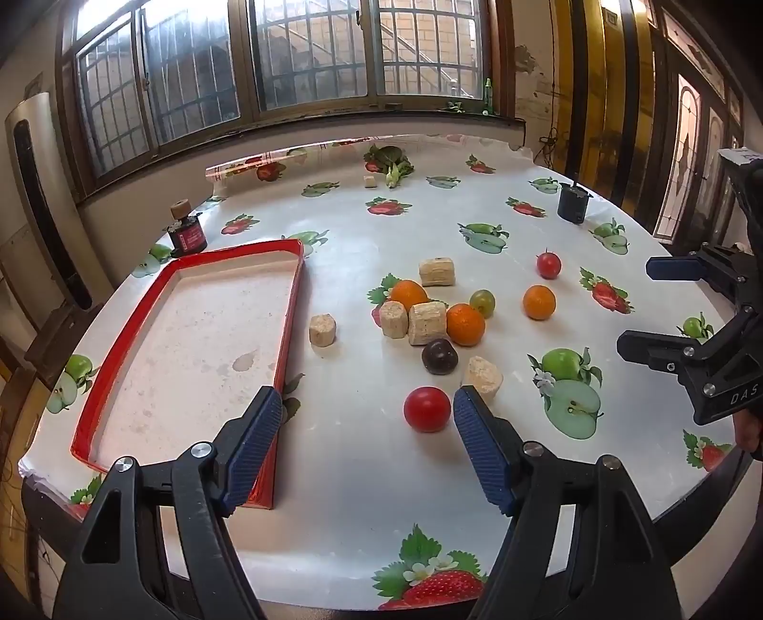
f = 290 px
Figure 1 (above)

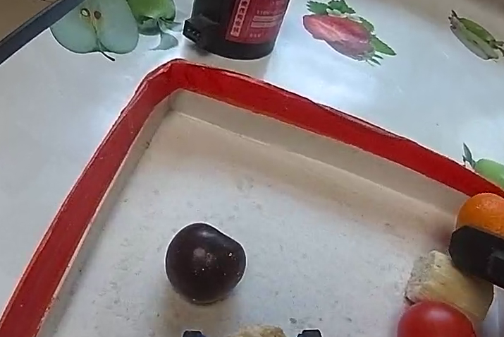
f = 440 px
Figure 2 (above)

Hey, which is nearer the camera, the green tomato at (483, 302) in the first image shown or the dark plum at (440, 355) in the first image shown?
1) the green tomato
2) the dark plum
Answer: 2)
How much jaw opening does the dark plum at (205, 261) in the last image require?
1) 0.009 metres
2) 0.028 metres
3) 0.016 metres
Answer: 2)
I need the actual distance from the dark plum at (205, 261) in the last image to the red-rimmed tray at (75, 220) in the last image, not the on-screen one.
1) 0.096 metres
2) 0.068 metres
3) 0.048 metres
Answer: 3)
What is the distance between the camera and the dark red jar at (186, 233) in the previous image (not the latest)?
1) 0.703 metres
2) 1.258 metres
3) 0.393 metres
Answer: 3)
